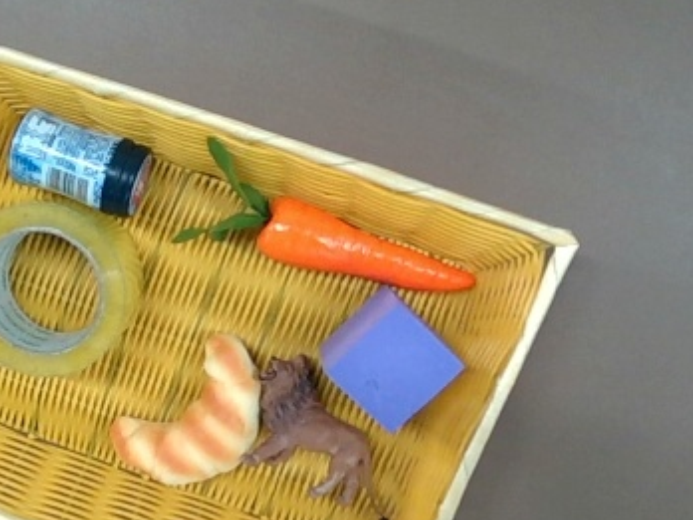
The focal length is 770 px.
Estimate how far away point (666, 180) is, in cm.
49.5
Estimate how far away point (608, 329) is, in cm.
51.6
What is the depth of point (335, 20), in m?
0.49
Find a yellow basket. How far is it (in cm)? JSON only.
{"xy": [2, 443], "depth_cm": 54.6}
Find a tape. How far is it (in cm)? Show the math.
Position in the image: (6, 333)
Edge pixels: (47, 202), (47, 375)
Size in the image = 375 - 202 = 173 px
Real size ≈ 11.0 cm
Distance = focal length × real size / size in the image = 770 × 11.0 / 173 = 49.0 cm
